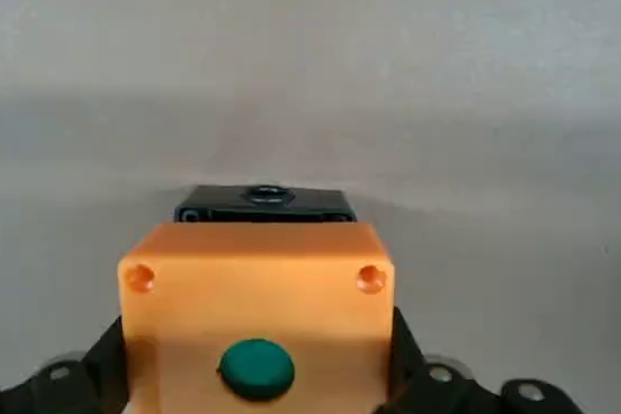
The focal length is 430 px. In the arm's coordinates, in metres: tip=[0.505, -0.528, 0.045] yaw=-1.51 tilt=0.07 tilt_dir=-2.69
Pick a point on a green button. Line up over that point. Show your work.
Green button: at (258, 368)
Spot straight below the gripper: (266, 316)
Offset right in the picture ≈ -0.001 m
Offset up in the picture ≈ 0.004 m
Picture right, in the arm's axes = (cos(yaw), sin(yaw)) = (cos(-1.51), sin(-1.51)) = (0.061, -0.998)
Picture up, in the arm's axes = (-sin(yaw), cos(yaw)) = (0.998, 0.061)
Move = offset right * picture right + offset up * picture up = -0.001 * (0.061, -0.998) + 0.004 * (0.998, 0.061) = (0.004, 0.001) m
Goal = tip + move = (0.505, -0.528) + (0.004, 0.001) = (0.509, -0.527) m
Distance to move = sqrt(0.004^2 + 0.001^2) = 0.004 m
Lined up to begin with (within 0.02 m)? 0.004 < 0.02, so yes
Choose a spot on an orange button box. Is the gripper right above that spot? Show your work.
Orange button box: at (254, 293)
Spot straight below the gripper: (266, 316)
Offset right in the picture ≈ -0.001 m
Offset up in the picture ≈ 0.026 m
Picture right, in the arm's axes = (cos(yaw), sin(yaw)) = (cos(-1.51), sin(-1.51)) = (0.061, -0.998)
Picture up, in the arm's axes = (-sin(yaw), cos(yaw)) = (0.998, 0.061)
Move = offset right * picture right + offset up * picture up = -0.001 * (0.061, -0.998) + 0.026 * (0.998, 0.061) = (0.026, 0.003) m
Goal = tip + move = (0.505, -0.528) + (0.026, 0.003) = (0.531, -0.525) m
Distance to move = sqrt(0.026^2 + 0.003^2) = 0.026 m
Lined up (within 0.02 m)? 0.026 >= 0.02, so no
